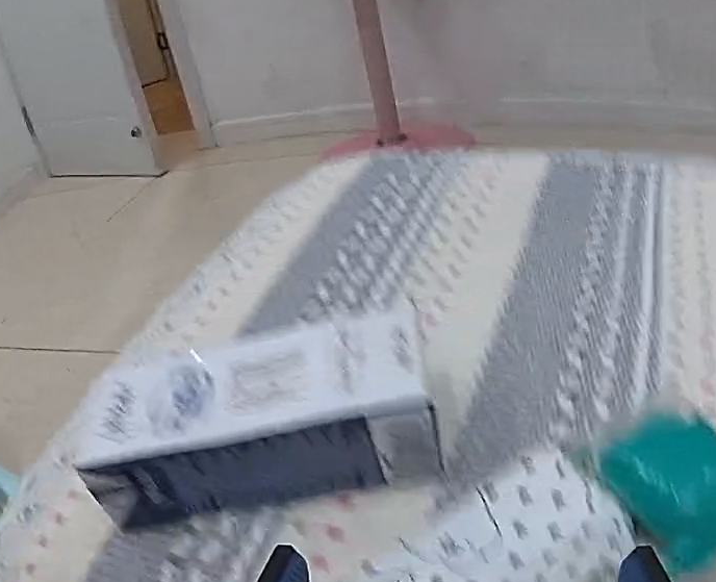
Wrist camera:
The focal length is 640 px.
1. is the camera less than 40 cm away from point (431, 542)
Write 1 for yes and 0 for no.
1
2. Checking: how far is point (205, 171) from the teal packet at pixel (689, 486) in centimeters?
172.8 cm
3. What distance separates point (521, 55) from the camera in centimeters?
145.4 cm
